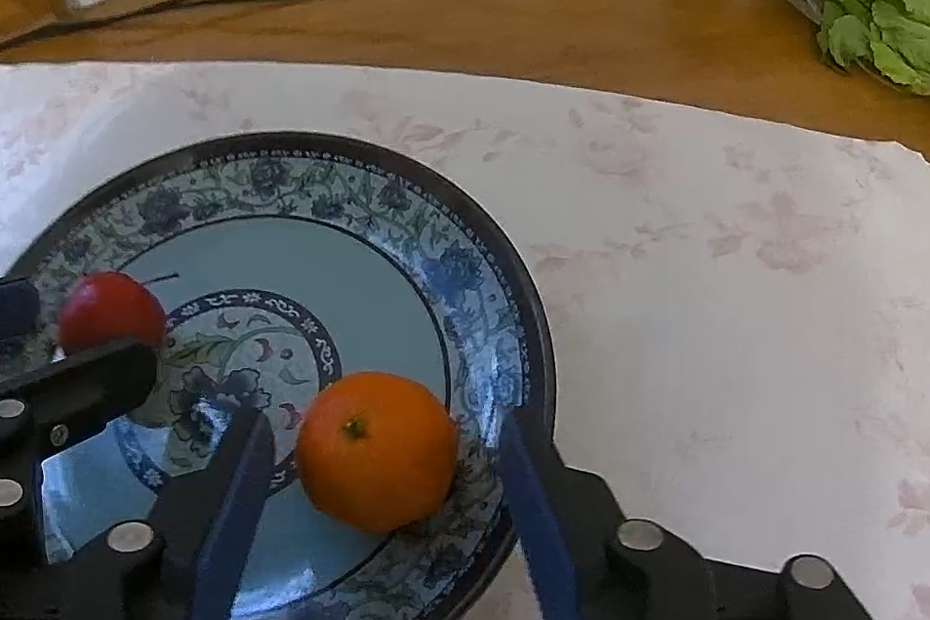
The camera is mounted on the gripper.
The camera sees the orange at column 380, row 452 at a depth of 11.7 cm.
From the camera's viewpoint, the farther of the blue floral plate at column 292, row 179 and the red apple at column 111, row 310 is the blue floral plate.
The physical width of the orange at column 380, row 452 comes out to 3.4 cm.
